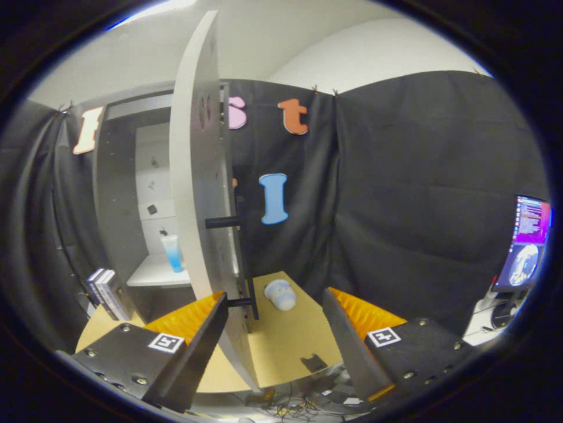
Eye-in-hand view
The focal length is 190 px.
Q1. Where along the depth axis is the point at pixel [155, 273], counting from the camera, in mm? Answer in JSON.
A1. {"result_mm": 481}

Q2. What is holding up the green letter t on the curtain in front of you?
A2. The letter t on the curtain is orange-red, not green, and I can't see what holds it up.

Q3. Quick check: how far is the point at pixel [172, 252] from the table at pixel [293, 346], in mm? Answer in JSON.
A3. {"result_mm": 535}

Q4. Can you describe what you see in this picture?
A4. A pale cabinet with an open door stands on a wooden table, with a cup and books nearby, black curtains behind and my two gripper fingers in front.

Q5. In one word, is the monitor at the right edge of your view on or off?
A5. On

